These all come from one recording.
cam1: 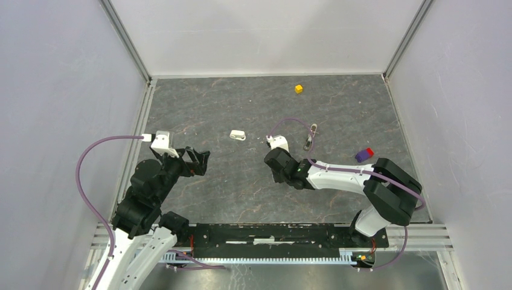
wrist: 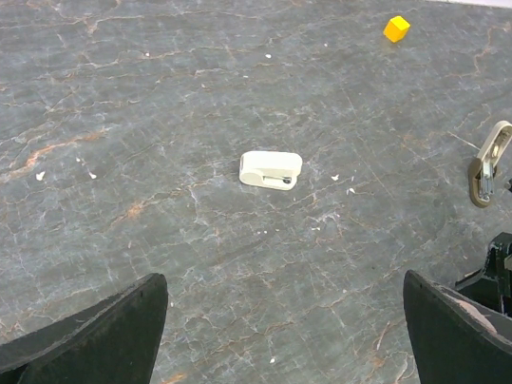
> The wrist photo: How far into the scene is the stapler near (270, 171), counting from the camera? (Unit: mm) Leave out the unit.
443
